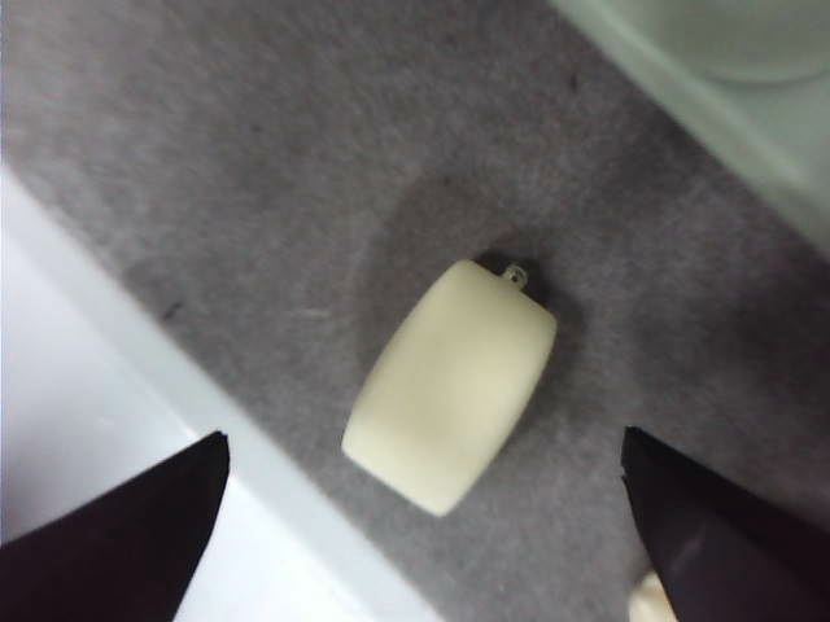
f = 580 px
Relative to the gripper's fingertips, the smooth bun at <453, 384> is positioned 0.6 cm right, 0.3 cm up and 2.4 cm forward.
